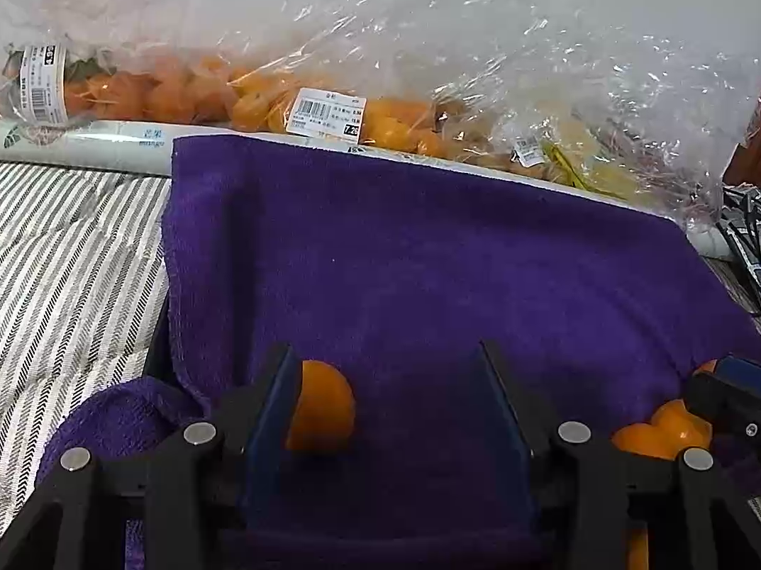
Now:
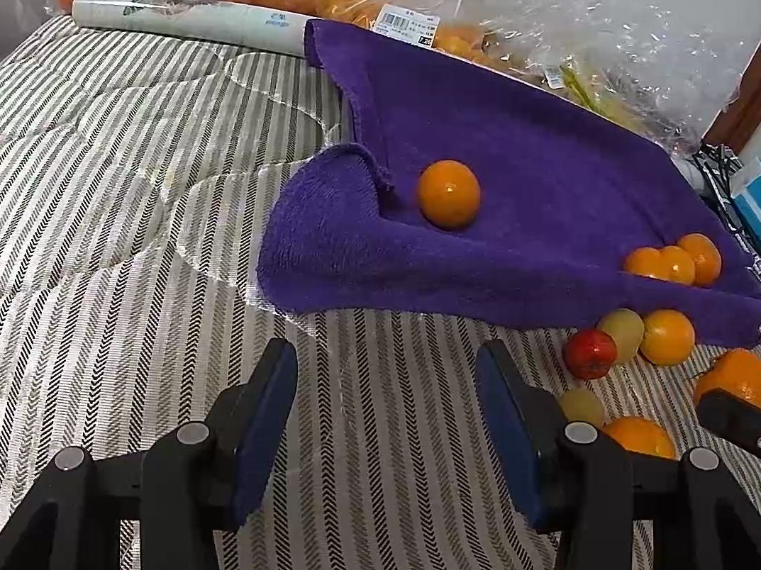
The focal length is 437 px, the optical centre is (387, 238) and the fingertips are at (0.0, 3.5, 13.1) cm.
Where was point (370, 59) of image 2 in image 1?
[244, 188]
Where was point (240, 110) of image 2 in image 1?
[92, 274]
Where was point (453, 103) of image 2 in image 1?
[374, 222]
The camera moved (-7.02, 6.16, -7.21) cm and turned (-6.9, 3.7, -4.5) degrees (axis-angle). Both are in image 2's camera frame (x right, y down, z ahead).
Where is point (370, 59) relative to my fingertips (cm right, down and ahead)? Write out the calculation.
In image 1: (244, 188)
Lens distortion: small
With the camera's turn undone = (244, 188) rotated by (6.9, -3.7, 4.5) degrees = (215, 119)
Parallax in x = 215 − 370 = -155 px
Pixels from centre = 215 − 387 = -172 px
Depth = (focal length × move right − pixels from centre × move ahead) ÷ parallax = (437 × (-7.02) − (-172) × (-7.21)) ÷ (-155) = (-3067.74 − 1240.12) ÷ (-155) = -4307.86 ÷ (-155) = 27.8 cm
Right of the camera ≈ -1.1 cm
Down from the camera ≈ -12.1 cm
From the fingertips = (right, down, depth) − fingertips = (-1.1, -12.1, 27.8) − (0.0, 3.5, 13.1) = (-1.1, -15.6, 14.7) cm
Between the fingers? no
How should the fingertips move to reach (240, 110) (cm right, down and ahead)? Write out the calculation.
In image 1: (92, 274)
Lens distortion: too large to triangulate
Depth ≈ 24.2 cm
Right of the camera ≈ -8.7 cm
Down from the camera ≈ -7.6 cm
From the fingertips = (right, down, depth) − fingertips = (-8.7, -7.6, 24.2) − (0.0, 3.5, 13.1) = (-8.7, -11.1, 11.1) cm
Between the fingers? no
